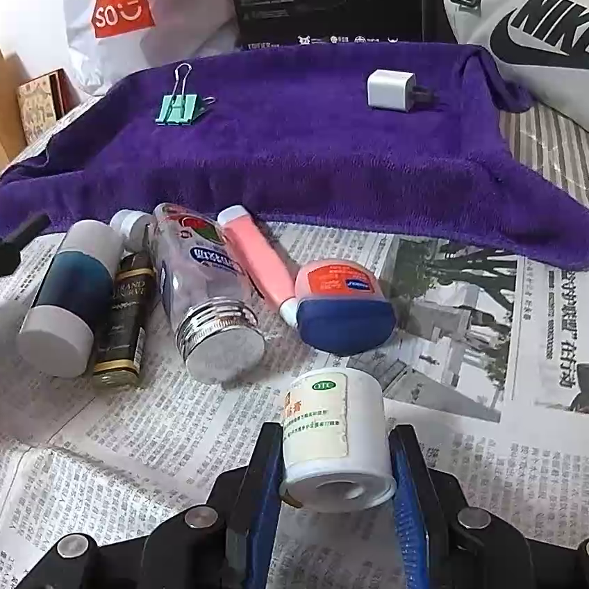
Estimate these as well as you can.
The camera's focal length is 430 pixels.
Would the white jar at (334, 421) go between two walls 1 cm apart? no
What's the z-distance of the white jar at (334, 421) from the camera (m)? 0.102
